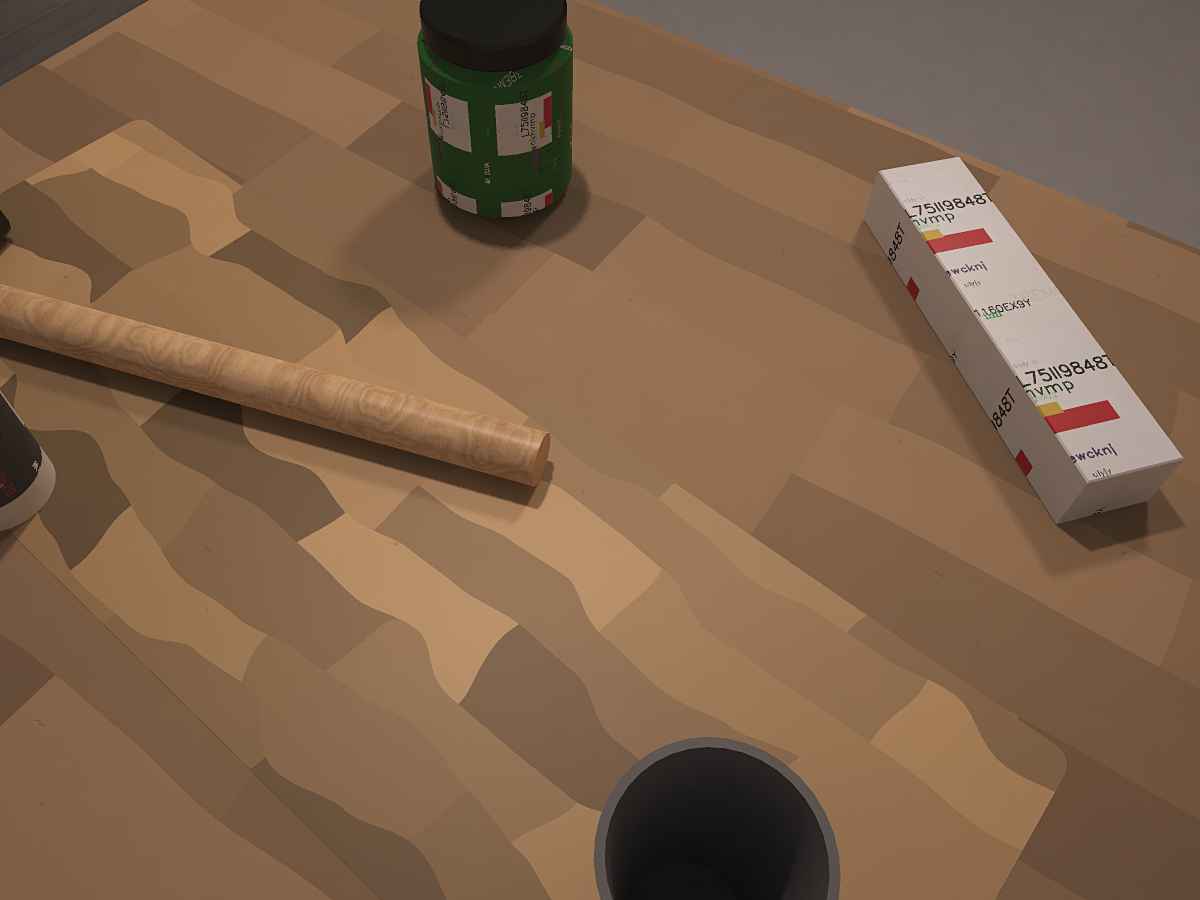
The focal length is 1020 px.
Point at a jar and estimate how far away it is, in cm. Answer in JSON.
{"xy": [498, 102], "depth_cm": 49.3}
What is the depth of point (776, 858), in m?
0.318
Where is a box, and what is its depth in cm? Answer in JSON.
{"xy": [1018, 343], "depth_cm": 47.3}
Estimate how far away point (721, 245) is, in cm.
55.4
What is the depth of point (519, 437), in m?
0.444
